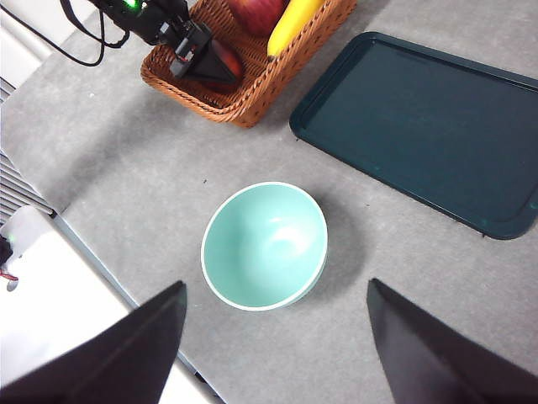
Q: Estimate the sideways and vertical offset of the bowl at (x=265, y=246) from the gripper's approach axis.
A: Move the gripper 1.1 centimeters left and 11.2 centimeters down.
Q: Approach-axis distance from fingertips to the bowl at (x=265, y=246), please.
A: About 24.1 centimeters along the axis.
